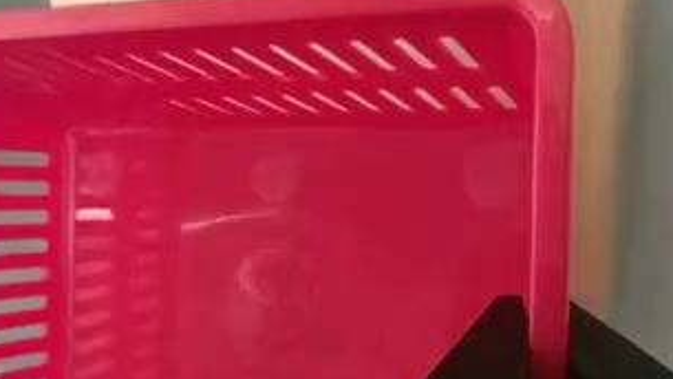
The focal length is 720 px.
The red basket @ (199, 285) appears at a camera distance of 0.20 m.
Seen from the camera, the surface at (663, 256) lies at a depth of 0.19 m.
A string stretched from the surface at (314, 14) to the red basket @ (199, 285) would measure 0.12 m.
